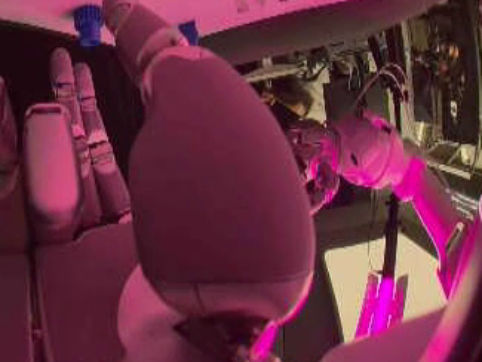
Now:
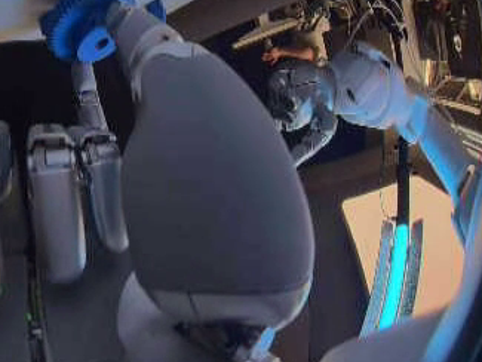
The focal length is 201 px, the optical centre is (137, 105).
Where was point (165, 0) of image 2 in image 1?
[199, 23]
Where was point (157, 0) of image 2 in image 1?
[193, 22]
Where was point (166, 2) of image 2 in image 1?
[200, 25]
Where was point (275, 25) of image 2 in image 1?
[277, 69]
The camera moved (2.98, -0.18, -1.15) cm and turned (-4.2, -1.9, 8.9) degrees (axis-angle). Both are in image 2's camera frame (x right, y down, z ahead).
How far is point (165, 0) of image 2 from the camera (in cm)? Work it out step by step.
In image 1: (199, 23)
Lens distortion: too large to triangulate
Depth ≈ 21.0 cm
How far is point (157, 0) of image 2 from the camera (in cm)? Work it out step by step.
In image 1: (193, 22)
Lens distortion: too large to triangulate
Depth ≈ 19.8 cm
